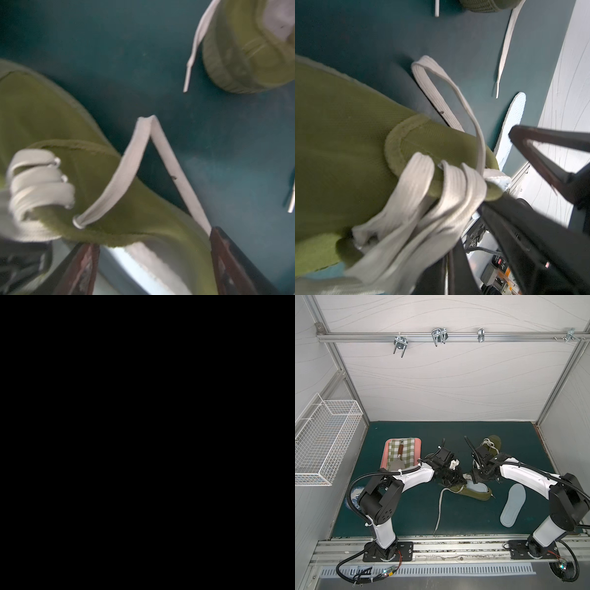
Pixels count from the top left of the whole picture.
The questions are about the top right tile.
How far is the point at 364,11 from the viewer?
0.310ft

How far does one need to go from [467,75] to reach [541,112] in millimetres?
408

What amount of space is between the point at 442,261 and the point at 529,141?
0.108 meters

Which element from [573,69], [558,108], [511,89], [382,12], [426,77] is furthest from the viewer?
[558,108]

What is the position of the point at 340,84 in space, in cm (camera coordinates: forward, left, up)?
(9.5, 5.9, 3.4)

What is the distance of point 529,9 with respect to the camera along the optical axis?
22.8 cm

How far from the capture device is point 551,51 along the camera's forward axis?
0.370 meters

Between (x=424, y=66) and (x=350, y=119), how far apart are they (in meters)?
0.068

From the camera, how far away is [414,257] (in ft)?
0.238

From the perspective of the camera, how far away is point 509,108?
0.974 ft

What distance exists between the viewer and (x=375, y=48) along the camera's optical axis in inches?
4.17

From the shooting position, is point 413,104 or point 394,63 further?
point 413,104

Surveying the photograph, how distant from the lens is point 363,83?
10.8 cm

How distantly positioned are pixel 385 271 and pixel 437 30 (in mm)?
154

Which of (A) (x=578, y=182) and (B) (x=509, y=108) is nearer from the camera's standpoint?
(A) (x=578, y=182)

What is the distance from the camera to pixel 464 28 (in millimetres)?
153

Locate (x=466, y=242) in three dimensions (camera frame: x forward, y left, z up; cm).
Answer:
(36.2, -5.2, -19.3)
